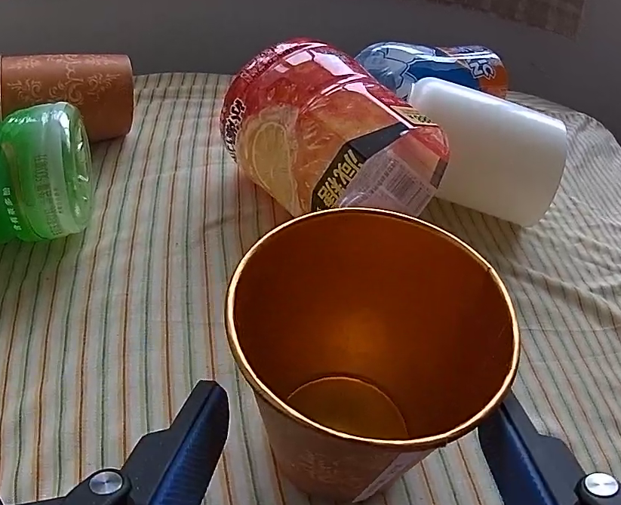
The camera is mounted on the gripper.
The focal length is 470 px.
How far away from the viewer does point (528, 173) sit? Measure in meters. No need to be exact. Point (528, 173) sits about 0.24 meters away.
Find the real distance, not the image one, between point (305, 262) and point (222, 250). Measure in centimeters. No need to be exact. Estimated: 10 centimeters.
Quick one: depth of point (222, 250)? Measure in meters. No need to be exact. I'd say 0.23 meters.
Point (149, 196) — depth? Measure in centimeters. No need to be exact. 25 centimeters, roughly.
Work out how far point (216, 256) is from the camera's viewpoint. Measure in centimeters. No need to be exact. About 22 centimeters from the camera.
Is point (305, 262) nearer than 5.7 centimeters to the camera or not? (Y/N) N
